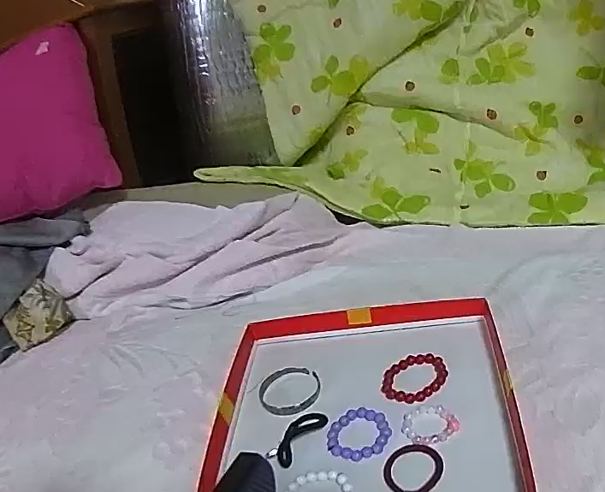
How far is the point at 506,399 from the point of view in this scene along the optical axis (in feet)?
1.40

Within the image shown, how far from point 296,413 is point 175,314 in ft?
1.00

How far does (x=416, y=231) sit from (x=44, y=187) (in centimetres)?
66.2

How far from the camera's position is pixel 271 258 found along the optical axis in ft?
2.45

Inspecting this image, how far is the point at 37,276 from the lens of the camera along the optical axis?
803mm

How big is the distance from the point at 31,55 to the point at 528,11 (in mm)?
958

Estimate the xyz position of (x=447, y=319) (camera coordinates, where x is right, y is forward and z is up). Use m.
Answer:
(0.156, 0.549, -0.079)

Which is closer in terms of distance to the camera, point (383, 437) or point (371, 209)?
point (383, 437)

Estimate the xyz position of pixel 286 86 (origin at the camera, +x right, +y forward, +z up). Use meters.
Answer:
(-0.044, 1.023, 0.316)

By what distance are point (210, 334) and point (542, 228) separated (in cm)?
49.9

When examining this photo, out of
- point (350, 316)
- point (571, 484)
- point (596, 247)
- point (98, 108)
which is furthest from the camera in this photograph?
point (98, 108)

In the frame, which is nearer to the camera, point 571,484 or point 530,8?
point 571,484

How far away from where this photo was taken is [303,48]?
39.27 inches

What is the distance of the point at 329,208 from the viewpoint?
2.861 ft

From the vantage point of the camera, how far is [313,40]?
984 millimetres

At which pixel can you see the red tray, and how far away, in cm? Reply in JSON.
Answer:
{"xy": [371, 317], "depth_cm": 56.2}

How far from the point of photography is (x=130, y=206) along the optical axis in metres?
0.91

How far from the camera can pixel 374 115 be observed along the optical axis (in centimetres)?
98.6

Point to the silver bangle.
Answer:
(290,389)
